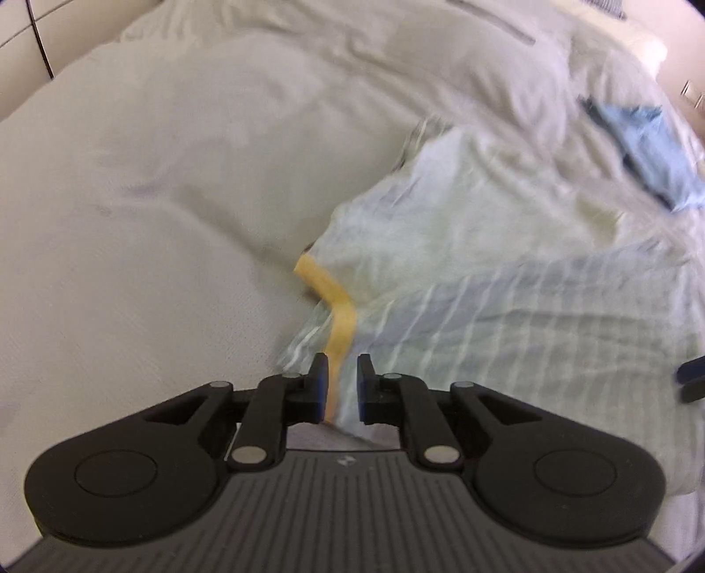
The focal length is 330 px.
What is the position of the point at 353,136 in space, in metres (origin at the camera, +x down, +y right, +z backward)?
(-0.123, 0.002, -0.246)

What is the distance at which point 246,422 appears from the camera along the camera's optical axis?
7.3cm

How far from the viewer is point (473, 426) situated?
0.074 meters

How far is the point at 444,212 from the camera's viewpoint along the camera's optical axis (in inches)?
8.43

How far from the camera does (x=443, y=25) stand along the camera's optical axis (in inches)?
12.11

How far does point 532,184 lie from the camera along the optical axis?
0.235 metres

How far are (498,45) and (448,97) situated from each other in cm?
13.8

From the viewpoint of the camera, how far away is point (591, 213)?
0.746 feet

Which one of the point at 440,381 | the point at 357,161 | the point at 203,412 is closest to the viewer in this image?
the point at 203,412

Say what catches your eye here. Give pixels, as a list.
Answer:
- yellow neck band (339, 309)
- blue garment (648, 150)

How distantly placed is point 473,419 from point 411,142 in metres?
0.227

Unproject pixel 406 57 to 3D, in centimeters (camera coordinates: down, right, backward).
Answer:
(-26.2, 6.3, -30.3)

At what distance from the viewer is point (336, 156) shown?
0.236 meters

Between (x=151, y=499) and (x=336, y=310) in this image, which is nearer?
(x=151, y=499)

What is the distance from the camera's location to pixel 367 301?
0.177 m

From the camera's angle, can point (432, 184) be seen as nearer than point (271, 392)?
No

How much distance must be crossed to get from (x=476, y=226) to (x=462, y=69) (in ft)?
0.734

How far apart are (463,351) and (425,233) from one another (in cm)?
7.8
